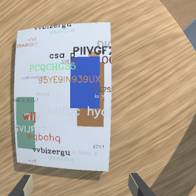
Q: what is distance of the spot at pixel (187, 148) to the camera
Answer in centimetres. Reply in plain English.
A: The depth of the spot at pixel (187, 148) is 20.5 centimetres.
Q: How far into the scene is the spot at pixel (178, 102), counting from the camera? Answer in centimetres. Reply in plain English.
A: Along the camera's viewing axis, the spot at pixel (178, 102) is 20.7 centimetres out.
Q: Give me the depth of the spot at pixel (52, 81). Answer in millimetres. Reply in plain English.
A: The spot at pixel (52, 81) sits 204 millimetres from the camera.
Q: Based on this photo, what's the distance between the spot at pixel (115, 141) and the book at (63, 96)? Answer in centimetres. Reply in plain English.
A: Between the spot at pixel (115, 141) and the book at (63, 96), the distance is 8.7 centimetres.
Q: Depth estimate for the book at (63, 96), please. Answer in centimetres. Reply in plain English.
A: From the viewpoint of this photo, the book at (63, 96) is 20.3 centimetres away.
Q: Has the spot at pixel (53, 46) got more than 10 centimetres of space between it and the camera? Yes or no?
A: yes
